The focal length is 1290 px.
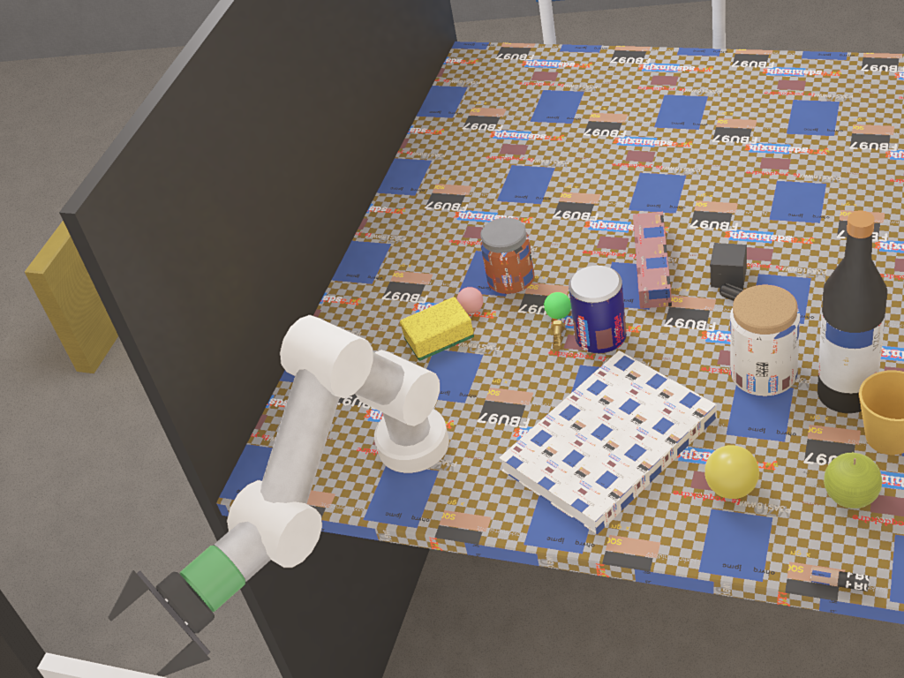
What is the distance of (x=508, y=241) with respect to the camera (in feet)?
6.19

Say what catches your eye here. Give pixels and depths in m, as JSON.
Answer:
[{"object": "jar", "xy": [764, 340], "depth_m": 1.649}, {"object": "cube", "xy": [728, 265], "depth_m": 1.852}]

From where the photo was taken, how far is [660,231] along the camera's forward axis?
6.376 ft

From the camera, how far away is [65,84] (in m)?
4.20

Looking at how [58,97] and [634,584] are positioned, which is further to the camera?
[58,97]

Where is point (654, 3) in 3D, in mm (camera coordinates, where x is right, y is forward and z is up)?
(625, 3964, 1033)

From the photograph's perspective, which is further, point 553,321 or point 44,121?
point 44,121

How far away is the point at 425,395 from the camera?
5.467 ft

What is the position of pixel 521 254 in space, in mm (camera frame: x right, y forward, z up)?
(102, 1899, 125)

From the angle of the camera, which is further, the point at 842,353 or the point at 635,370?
the point at 635,370

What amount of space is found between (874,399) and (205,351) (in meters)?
0.86

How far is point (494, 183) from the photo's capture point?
2150 millimetres

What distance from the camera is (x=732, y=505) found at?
1612 mm

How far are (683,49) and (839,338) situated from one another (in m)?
0.91

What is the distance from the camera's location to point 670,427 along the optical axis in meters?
1.68

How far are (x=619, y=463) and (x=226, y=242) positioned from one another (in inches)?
23.31

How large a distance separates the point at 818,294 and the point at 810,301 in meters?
0.02

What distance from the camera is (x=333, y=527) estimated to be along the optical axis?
5.600 feet
